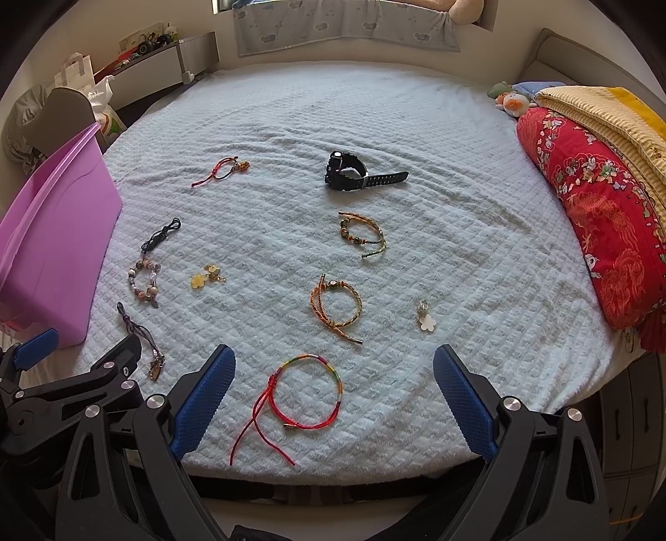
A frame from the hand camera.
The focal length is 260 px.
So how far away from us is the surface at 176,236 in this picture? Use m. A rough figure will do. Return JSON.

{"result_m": 0.32}

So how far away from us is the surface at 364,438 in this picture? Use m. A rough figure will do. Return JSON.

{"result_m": 0.21}

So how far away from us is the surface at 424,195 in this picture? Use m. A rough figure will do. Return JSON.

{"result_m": 0.37}

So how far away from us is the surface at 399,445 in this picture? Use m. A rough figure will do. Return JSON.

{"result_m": 0.20}

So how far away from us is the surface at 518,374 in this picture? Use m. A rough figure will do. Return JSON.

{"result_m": 0.23}

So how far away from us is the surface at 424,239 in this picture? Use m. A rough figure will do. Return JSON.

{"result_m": 0.32}

